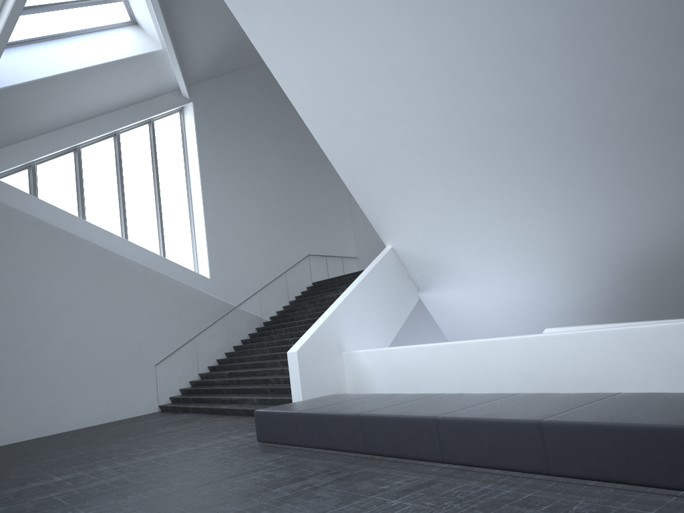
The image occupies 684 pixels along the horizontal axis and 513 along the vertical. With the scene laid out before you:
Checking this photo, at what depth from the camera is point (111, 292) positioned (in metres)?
15.7

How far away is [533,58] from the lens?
28.4ft

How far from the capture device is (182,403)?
15.9 m

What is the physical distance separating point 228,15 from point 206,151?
4300 millimetres

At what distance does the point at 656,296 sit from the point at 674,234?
221 cm

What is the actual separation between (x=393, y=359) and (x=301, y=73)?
6041 millimetres

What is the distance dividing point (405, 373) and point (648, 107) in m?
6.14

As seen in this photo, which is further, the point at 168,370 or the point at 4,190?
the point at 168,370

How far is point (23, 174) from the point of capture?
49.2 feet

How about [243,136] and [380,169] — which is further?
[243,136]

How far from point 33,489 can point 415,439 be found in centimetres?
514

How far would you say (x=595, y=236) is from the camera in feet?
37.1

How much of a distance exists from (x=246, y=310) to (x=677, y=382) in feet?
46.8

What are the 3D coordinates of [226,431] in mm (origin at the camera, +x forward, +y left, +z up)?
(10745, 2102, -3168)

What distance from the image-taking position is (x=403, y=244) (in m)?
16.0

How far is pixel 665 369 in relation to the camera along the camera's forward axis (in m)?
7.67

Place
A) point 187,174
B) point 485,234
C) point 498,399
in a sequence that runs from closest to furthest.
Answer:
1. point 498,399
2. point 485,234
3. point 187,174

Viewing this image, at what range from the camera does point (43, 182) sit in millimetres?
15373

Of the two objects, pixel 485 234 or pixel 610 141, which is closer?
pixel 610 141

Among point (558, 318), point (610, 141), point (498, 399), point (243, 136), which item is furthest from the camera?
point (243, 136)

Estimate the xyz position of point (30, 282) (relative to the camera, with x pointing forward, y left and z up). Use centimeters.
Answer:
(1403, 738, -61)

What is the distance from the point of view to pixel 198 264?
1898 centimetres

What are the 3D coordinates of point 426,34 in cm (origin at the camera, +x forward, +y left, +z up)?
(940, -134, 352)
